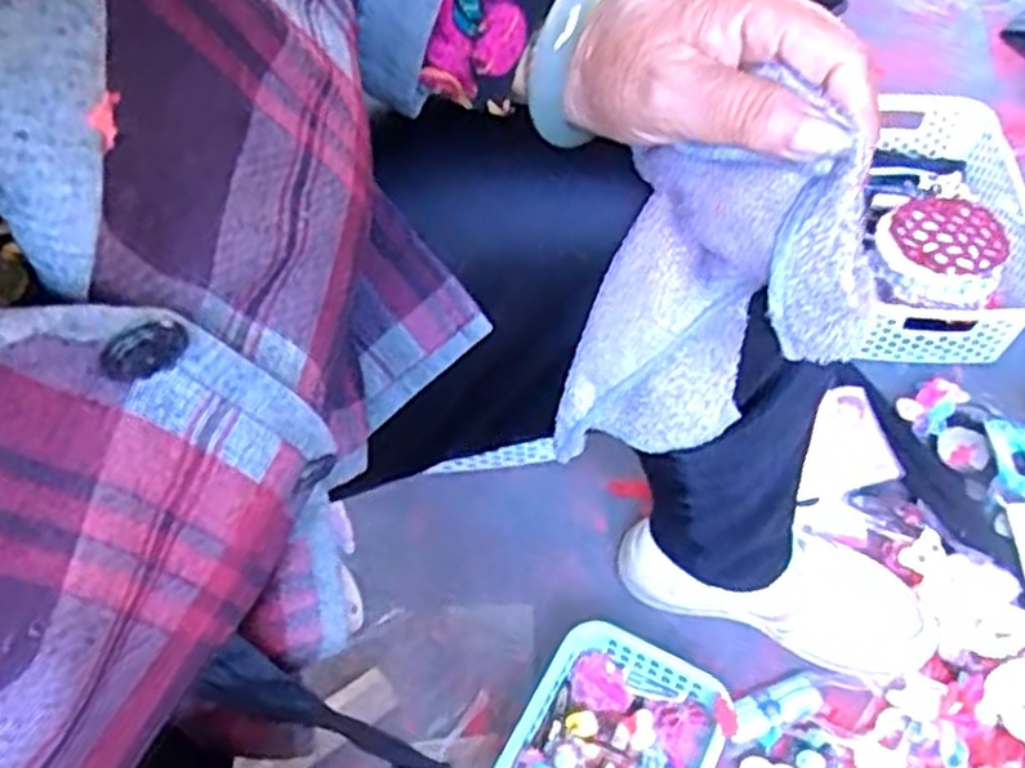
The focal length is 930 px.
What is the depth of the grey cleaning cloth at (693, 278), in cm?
35.0
